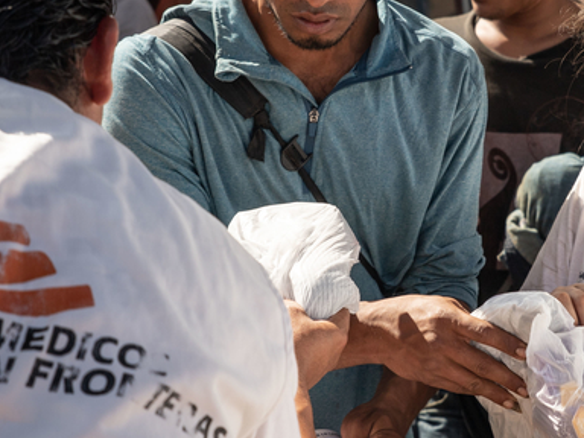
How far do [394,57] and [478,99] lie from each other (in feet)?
0.66

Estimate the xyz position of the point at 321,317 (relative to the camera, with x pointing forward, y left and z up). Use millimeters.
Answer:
(1921, -48, -153)

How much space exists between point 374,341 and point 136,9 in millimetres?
2291

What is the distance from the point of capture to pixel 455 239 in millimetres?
2400

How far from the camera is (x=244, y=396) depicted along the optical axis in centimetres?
143

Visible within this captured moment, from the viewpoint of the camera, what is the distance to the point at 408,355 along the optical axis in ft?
6.78

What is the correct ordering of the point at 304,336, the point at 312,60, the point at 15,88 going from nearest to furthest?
1. the point at 15,88
2. the point at 304,336
3. the point at 312,60

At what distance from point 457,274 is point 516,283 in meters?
0.46

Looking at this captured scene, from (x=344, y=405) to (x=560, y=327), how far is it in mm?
549

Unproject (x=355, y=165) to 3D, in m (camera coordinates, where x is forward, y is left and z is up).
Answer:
(2.33, -0.12, 0.10)

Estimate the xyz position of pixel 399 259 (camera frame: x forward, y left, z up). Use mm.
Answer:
(2391, -211, -79)

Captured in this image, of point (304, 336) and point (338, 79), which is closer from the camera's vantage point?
point (304, 336)

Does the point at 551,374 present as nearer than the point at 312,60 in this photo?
Yes

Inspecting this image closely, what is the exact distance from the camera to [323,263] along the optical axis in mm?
1902

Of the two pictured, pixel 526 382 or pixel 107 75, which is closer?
pixel 107 75

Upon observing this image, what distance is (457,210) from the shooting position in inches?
94.3

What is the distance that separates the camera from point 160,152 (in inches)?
88.6

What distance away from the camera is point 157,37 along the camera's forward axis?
2.34 metres

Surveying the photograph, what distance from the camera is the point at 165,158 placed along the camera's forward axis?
88.6 inches

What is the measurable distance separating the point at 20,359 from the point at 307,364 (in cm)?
66

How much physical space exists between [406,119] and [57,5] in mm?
1009

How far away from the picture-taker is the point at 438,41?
2416 mm

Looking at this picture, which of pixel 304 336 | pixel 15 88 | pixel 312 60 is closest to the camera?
pixel 15 88
